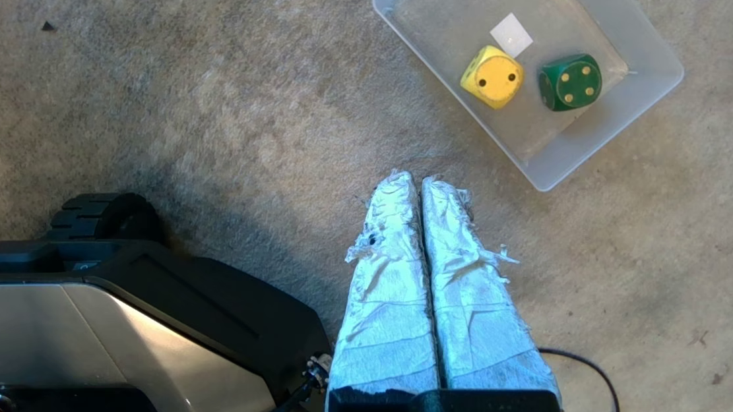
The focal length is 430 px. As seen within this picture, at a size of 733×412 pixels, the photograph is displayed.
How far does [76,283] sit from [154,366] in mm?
86

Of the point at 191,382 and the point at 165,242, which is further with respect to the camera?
the point at 165,242

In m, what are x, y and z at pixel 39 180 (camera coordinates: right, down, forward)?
(-0.412, -0.031, 0.552)

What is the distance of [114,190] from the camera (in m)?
0.55

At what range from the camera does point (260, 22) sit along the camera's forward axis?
1.558 feet

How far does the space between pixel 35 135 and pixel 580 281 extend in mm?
714

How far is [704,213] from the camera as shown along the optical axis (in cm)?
52.6

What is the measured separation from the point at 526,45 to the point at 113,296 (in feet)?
1.50

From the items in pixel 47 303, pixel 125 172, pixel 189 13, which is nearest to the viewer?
pixel 47 303

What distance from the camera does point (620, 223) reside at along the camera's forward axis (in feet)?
1.75

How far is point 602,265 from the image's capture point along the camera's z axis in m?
0.55

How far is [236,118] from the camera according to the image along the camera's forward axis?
51.2 cm

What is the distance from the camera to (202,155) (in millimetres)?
529

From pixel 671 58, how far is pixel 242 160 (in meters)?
0.47

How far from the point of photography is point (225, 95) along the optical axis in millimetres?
504

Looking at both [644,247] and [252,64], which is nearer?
[252,64]

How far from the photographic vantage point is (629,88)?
0.45 m

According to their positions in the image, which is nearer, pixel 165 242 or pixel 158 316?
pixel 158 316

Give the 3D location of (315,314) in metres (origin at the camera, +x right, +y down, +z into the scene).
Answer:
(-0.064, 0.137, 0.545)

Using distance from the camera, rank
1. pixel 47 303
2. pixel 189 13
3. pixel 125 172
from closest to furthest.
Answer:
pixel 47 303 < pixel 189 13 < pixel 125 172

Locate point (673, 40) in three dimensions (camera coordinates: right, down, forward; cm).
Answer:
(33.7, -18.2, 45.7)

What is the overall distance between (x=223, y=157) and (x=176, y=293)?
0.693 feet

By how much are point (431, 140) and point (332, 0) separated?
0.19 metres
